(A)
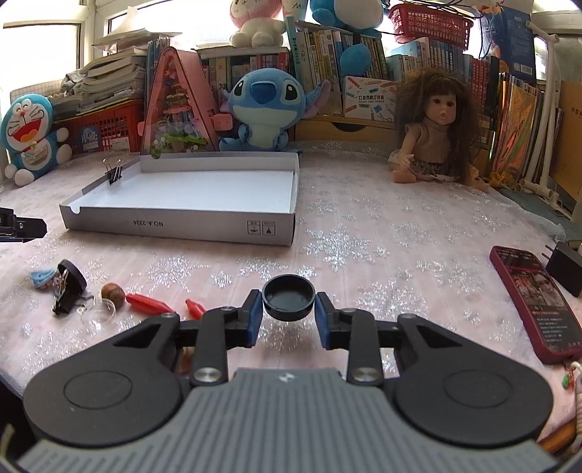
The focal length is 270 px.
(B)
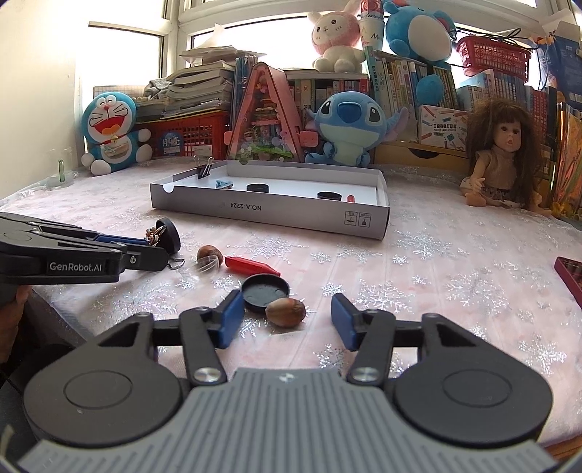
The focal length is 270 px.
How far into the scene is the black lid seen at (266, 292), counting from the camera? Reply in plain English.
In this image, the depth of the black lid seen at (266, 292) is roughly 18.0 centimeters.

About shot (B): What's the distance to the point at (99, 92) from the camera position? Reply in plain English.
Looking through the camera, the point at (99, 92) is about 62.1 centimeters away.

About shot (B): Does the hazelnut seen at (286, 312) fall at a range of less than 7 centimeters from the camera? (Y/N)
N.

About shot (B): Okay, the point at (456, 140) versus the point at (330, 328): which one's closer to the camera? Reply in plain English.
Weighing the point at (456, 140) against the point at (330, 328) for camera distance, the nearer is the point at (330, 328).

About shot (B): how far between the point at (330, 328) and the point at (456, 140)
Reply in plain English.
The segment joining the point at (330, 328) and the point at (456, 140) has a length of 58.8 centimeters.

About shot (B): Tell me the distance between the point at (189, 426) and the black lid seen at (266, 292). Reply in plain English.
distance from the point at (189, 426) to the black lid seen at (266, 292) is roughly 14.1 centimeters

